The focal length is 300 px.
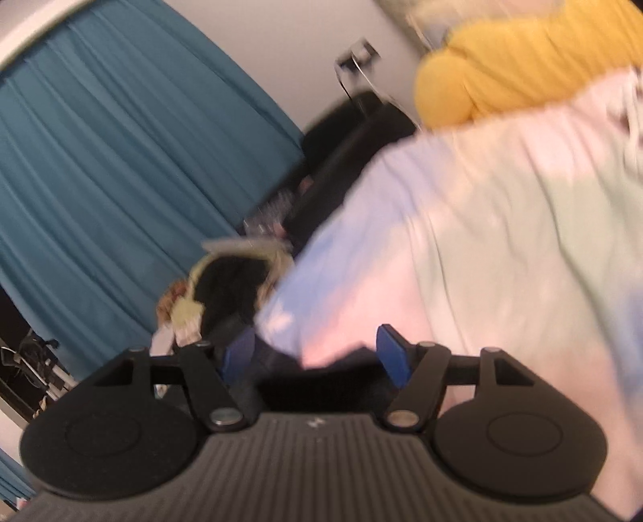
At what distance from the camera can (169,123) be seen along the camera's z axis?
123.3 cm

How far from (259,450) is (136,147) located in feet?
4.930

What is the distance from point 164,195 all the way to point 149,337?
2.164 ft

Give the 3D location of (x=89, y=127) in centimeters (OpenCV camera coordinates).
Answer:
(-108.7, -64.1, 101.6)

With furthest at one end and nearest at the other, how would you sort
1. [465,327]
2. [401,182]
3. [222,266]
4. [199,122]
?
1. [199,122]
2. [222,266]
3. [401,182]
4. [465,327]

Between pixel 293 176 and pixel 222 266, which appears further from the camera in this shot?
pixel 293 176

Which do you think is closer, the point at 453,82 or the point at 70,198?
the point at 453,82

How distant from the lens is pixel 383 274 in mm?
316

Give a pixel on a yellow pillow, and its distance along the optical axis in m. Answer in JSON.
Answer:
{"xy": [523, 68], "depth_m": 0.339}

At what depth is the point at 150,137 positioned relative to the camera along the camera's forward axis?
3.872ft

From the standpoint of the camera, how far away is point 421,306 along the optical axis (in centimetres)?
25.3

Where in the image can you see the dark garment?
[322,382]

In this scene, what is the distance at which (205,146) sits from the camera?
1.336 meters

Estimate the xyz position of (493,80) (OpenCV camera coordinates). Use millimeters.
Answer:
(322, -330, 403)

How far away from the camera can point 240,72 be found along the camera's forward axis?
1386 millimetres

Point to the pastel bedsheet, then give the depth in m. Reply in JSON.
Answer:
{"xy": [482, 241], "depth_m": 0.252}

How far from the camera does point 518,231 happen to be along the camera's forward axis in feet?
0.747

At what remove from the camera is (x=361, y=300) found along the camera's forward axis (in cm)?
31.3

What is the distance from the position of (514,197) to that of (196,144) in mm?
1414

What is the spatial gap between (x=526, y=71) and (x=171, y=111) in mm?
1463
